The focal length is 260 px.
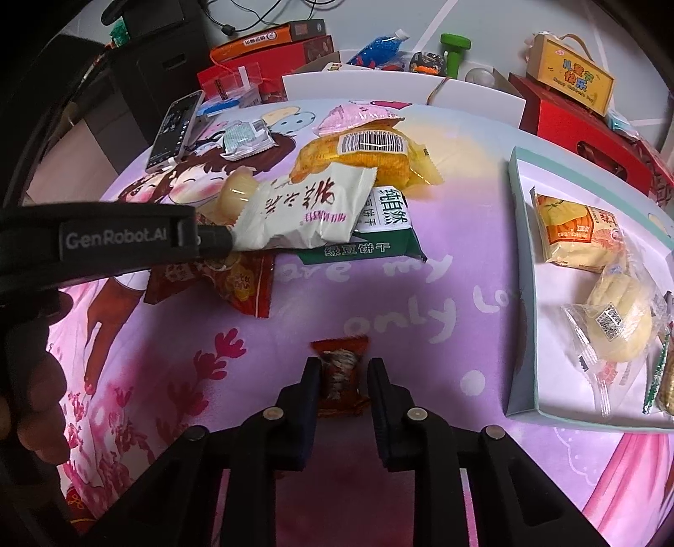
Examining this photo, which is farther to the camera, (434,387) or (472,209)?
(472,209)

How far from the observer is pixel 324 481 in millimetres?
101

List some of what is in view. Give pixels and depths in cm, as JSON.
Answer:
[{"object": "cartoon-print cloth", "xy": [379, 295], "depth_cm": 14.6}, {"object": "small brown-wrapped candy", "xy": [340, 370], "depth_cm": 11.7}, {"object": "pale green box", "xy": [522, 295], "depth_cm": 12.3}]

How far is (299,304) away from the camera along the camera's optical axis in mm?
149

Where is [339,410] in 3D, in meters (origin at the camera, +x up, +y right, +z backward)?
(-0.053, -0.001, -0.114)

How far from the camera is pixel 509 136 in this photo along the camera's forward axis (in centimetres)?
23.3

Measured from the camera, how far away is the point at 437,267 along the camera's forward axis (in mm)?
150

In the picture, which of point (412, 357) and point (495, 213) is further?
point (495, 213)

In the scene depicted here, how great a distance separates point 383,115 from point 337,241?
0.126 meters

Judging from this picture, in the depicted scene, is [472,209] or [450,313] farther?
[472,209]

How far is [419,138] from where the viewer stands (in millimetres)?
226

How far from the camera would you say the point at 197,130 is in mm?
317

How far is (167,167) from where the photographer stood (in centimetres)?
27.9

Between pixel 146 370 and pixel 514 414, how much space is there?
22.2cm

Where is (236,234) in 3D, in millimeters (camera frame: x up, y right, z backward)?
(35, -60, -137)

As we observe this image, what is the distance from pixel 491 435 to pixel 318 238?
0.113 meters

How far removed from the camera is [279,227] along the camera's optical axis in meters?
0.130

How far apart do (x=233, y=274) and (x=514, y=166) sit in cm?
22.9
